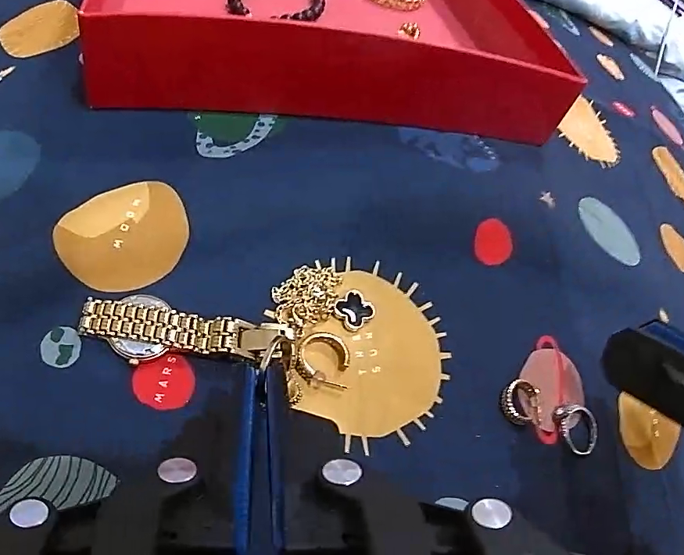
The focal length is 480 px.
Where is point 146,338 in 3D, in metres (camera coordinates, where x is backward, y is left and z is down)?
(-0.137, 0.059, 0.019)

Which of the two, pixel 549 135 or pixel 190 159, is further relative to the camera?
pixel 549 135

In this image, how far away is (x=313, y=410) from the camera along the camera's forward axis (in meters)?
0.148

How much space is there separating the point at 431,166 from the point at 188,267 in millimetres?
116

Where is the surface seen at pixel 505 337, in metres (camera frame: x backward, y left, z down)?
(-0.183, -0.066, 0.024)

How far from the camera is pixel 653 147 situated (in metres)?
0.321

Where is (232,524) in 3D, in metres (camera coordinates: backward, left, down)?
(-0.070, 0.016, 0.041)

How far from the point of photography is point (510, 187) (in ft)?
0.716

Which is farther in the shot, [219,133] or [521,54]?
[521,54]

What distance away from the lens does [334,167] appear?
19.8cm

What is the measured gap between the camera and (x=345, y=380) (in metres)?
0.156

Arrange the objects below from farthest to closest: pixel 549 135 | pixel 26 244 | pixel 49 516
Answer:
pixel 549 135, pixel 26 244, pixel 49 516

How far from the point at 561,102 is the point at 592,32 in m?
0.323

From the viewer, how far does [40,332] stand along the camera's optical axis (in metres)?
0.129

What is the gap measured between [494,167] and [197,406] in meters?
0.170

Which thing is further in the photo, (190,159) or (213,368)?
(190,159)

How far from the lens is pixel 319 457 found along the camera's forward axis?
0.088m

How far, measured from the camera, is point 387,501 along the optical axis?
74 millimetres

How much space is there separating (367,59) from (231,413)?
15.2 centimetres

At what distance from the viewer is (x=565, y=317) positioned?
0.197 meters

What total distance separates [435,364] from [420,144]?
10.5cm

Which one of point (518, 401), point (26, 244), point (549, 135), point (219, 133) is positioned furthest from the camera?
point (549, 135)

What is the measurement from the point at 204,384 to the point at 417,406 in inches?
2.79
